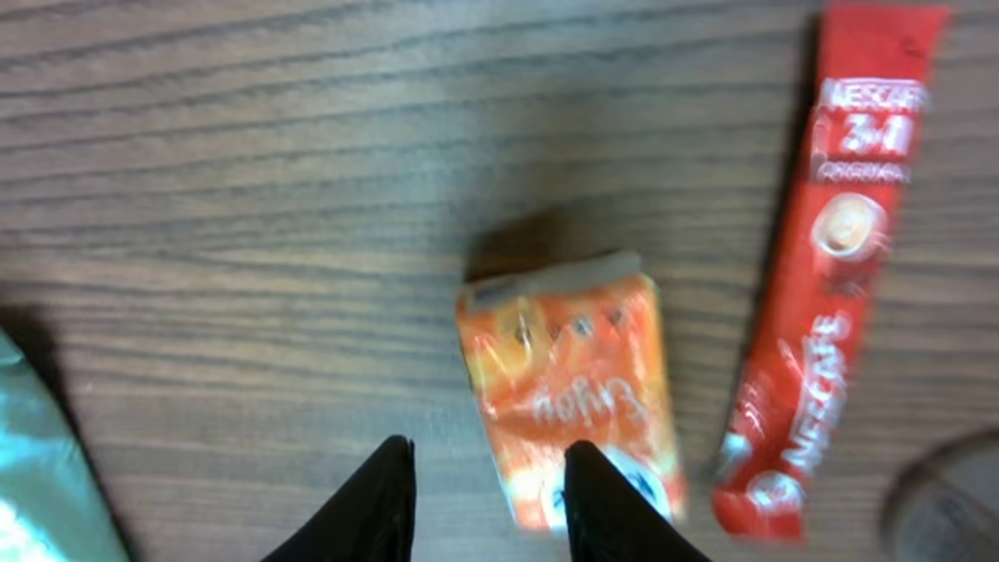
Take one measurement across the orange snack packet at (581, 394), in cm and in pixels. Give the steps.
Real span ~ 4.7 cm
Edges: (479, 409), (667, 383)
Span in the image = sqrt((667 - 479)**2 + (409 - 383)**2) = 190 px
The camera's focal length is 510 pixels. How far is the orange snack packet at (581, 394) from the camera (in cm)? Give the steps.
Distance = focal length * real span / span in the image = 510 * 4.7 / 190 = 12.6 cm
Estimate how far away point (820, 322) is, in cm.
14.5
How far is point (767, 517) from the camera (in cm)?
16.6
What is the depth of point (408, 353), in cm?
16.0
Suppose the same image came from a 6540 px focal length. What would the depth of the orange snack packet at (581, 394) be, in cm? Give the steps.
Distance = focal length * real span / span in the image = 6540 * 4.7 / 190 = 161.8 cm
